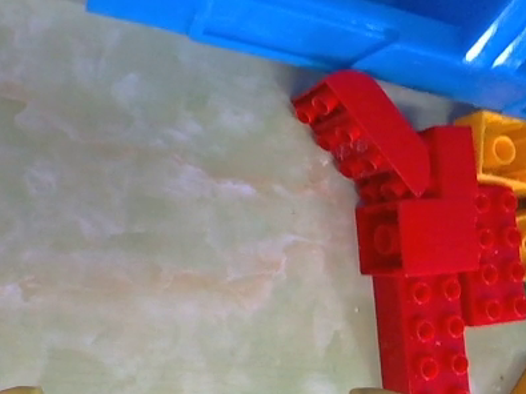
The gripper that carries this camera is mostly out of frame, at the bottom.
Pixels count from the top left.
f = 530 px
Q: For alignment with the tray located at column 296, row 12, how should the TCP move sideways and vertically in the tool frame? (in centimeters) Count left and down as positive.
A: (-3.4, -4.6)
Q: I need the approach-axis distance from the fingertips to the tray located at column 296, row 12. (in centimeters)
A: 12.8
